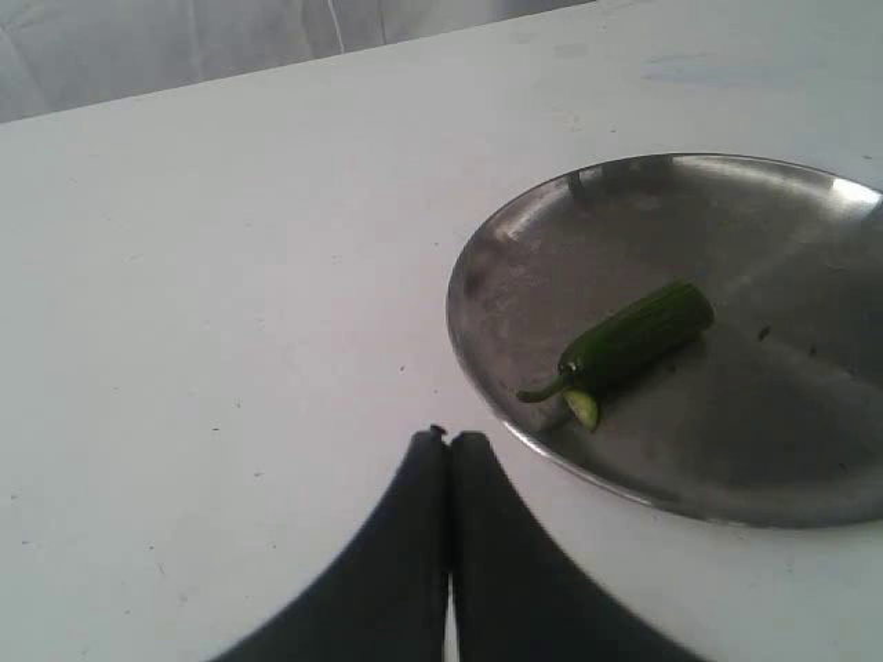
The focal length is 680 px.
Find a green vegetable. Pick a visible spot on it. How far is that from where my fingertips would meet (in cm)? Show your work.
Where the fingertips would meet: pixel (448, 481), depth ~ 12.0 cm
Green vegetable: pixel (664, 320), depth ~ 31.0 cm
Forward = object depth - fingertip depth = 31.0 - 12.0 = 19.0 cm
Right of the fingertips ~ 10.1 cm
Down from the fingertips ~ -2.3 cm
Distance = sqrt(forward**2 + right**2 + down**2) = sqrt(19.0**2 + 10.1**2 + (-2.3)**2) = 21.6 cm
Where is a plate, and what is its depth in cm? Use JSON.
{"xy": [752, 426], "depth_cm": 28.3}
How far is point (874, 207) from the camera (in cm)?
37.1
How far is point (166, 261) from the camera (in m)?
0.439
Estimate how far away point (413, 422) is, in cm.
30.6
